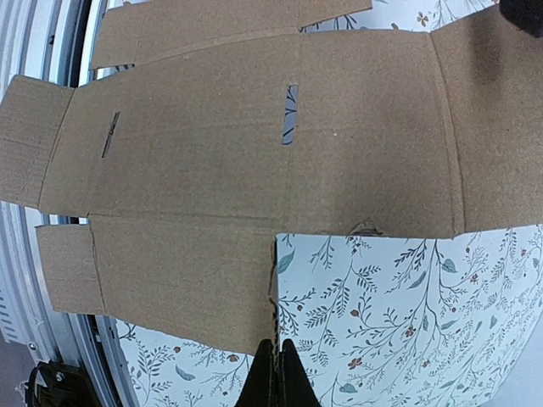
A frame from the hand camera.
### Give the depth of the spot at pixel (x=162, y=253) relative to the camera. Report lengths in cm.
Roughly 12.3 centimetres.

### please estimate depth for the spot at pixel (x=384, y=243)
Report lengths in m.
The depth is 0.256 metres.

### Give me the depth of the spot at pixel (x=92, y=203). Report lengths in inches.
It's about 5.4 inches away.

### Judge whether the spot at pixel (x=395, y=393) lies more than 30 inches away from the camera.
No.

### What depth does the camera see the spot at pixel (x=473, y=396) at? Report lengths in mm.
Roughly 398 millimetres.

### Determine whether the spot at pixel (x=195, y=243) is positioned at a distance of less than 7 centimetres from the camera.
No.

